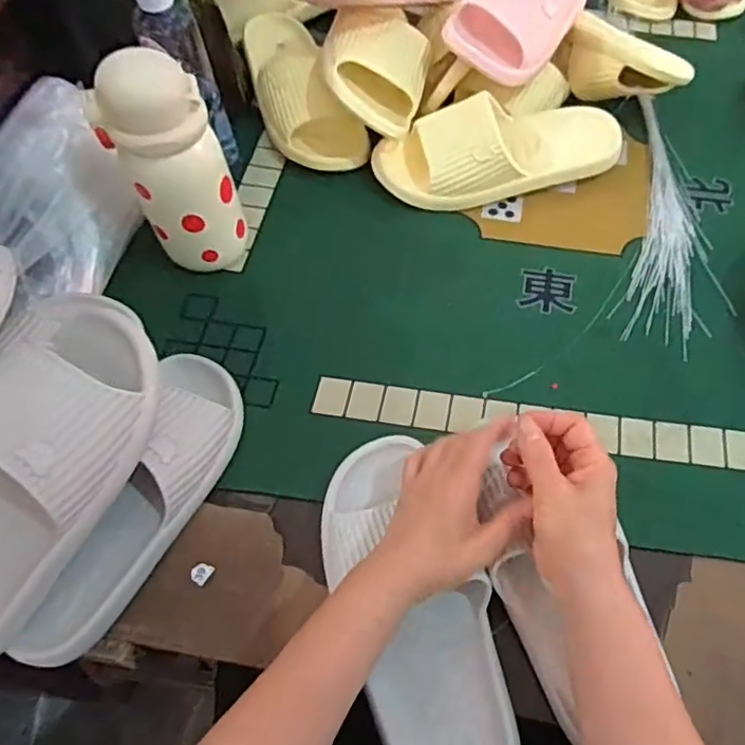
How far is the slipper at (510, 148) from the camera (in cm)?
67.4
